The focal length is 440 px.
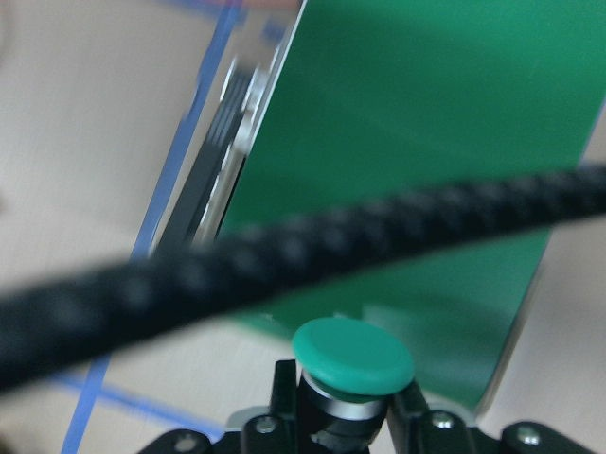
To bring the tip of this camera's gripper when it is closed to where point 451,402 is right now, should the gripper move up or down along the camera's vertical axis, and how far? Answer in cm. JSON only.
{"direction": "down", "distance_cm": 2.8}

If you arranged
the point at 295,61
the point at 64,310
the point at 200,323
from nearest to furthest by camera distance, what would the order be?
the point at 64,310 < the point at 200,323 < the point at 295,61

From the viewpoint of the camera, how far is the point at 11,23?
0.863ft

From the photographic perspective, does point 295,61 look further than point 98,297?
Yes

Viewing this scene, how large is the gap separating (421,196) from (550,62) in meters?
0.100

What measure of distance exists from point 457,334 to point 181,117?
0.660ft

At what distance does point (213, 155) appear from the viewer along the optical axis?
0.726 feet

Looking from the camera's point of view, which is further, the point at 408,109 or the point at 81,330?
the point at 408,109

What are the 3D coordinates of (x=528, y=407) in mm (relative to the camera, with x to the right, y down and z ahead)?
(150, 120, 294)

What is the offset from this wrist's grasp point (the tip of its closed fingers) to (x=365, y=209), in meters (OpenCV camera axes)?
(0.011, -0.065, 0.009)

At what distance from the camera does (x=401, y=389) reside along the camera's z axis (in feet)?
0.437

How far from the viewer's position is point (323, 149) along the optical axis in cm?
20.6

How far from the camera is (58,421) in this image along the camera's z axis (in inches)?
11.04

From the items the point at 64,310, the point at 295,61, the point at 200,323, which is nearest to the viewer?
the point at 64,310

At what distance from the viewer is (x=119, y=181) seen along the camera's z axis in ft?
0.893

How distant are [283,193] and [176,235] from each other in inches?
2.22

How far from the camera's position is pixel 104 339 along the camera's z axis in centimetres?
13.8

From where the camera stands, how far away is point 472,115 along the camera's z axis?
0.682 ft

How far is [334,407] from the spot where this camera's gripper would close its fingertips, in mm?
31

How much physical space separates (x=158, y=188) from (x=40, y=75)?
0.098 metres

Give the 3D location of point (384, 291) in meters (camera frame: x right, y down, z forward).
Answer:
(0.038, 0.030, 0.211)

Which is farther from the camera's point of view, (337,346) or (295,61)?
(295,61)

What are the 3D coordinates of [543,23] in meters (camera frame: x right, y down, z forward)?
(0.112, -0.097, 0.206)

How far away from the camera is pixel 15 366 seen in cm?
12.4

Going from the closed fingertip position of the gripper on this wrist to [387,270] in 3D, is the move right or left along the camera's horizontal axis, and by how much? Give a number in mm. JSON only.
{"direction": "right", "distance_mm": 27}

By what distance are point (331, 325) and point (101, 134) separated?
20.2cm

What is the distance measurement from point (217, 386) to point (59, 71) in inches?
8.62
